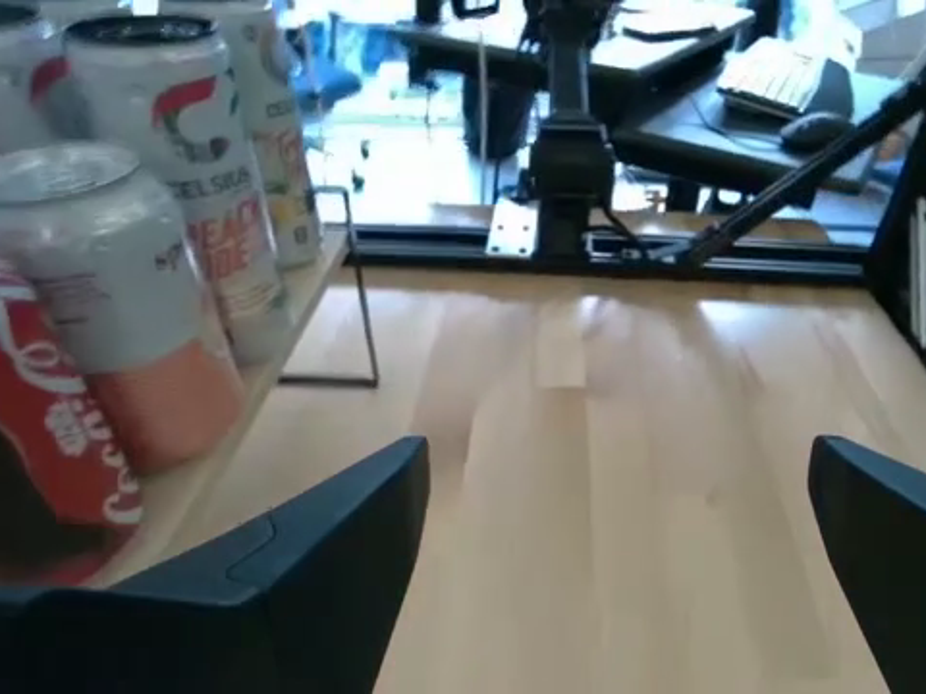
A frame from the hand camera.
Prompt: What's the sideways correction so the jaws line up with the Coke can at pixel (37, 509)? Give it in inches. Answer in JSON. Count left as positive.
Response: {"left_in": 6.8}

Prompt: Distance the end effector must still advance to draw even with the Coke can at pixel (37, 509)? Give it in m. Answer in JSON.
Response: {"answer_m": 0.067}

